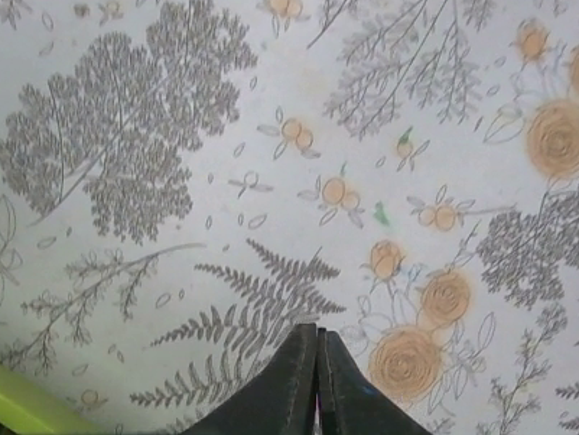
At what distance from the camera does point (55, 9) appear? Use a full sentence.
From where the picture was taken, point (55, 9) is about 10.7 inches away.
What distance is there between point (254, 70) and point (267, 256)? Use a full sentence.
The 3D distance between point (254, 70) and point (267, 256) comes to 3.6 inches.
how far apart point (508, 191) and point (152, 207)
Use a full sentence.
Point (152, 207) lies at a distance from point (508, 191) of about 7.3 inches.
point (508, 191) further than 30 inches from cam
nope
How far is point (55, 9) to point (418, 49)? Use a full sentence.
The 3D distance between point (55, 9) and point (418, 49) comes to 6.8 inches.
Give the depth of point (418, 49) relative to the camera. Use a full sentence.
The estimated depth of point (418, 49) from the camera is 11.5 inches.
Estimate the camera's range to point (254, 70). Use a full sentence.
Seen from the camera, point (254, 70) lies at a depth of 11.1 inches.
